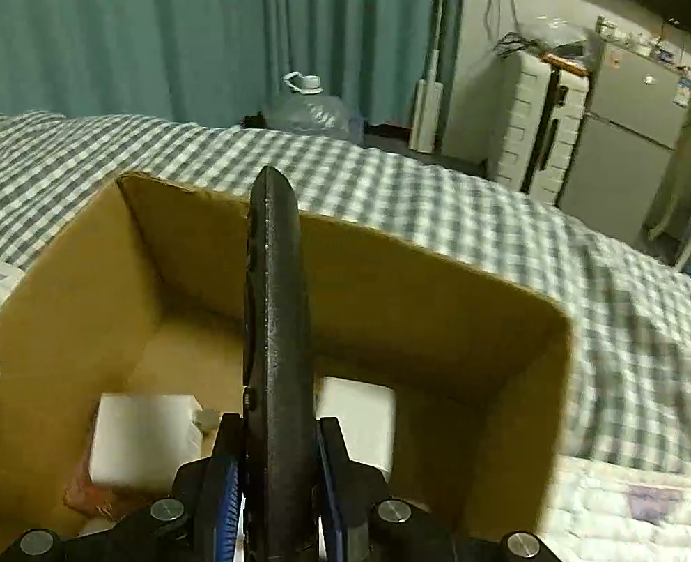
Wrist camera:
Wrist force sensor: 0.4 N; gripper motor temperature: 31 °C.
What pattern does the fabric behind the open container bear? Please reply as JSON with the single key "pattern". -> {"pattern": "checked"}
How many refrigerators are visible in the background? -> One refrigerator
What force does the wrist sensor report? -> 0.4 N
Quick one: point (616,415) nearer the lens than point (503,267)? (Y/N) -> Y.
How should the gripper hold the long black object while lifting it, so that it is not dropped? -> Firmly, without crushing it
